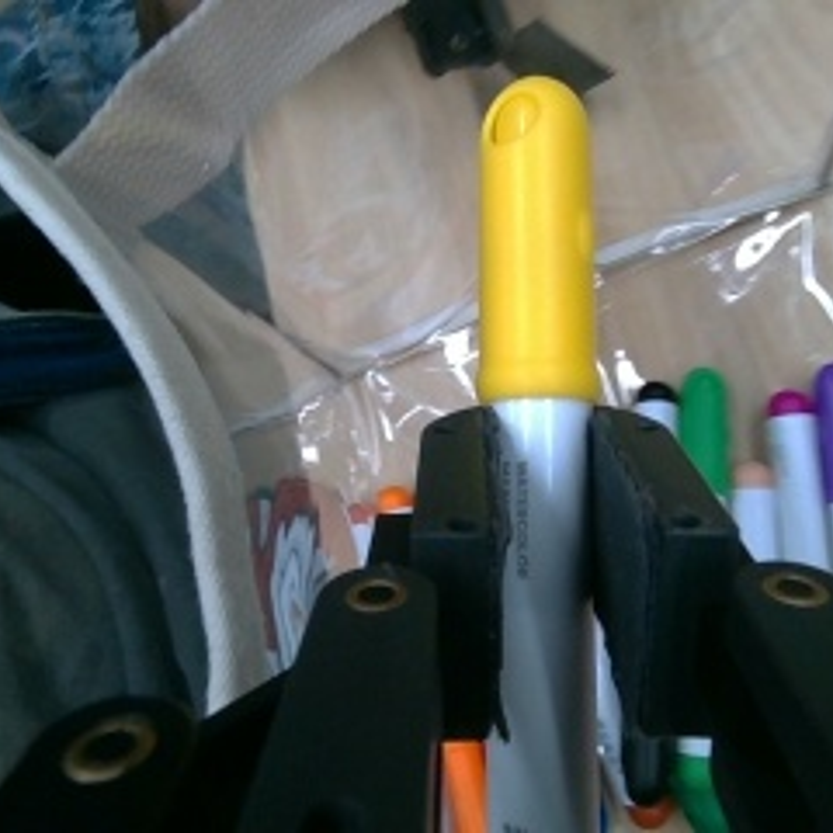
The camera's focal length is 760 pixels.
(1) How wide must the gripper open to fit around the yellow-capped marker?
Solution: about 2.0 centimeters
(2) At what distance from the camera does the yellow-capped marker appear?
Solution: about 12.0 centimeters
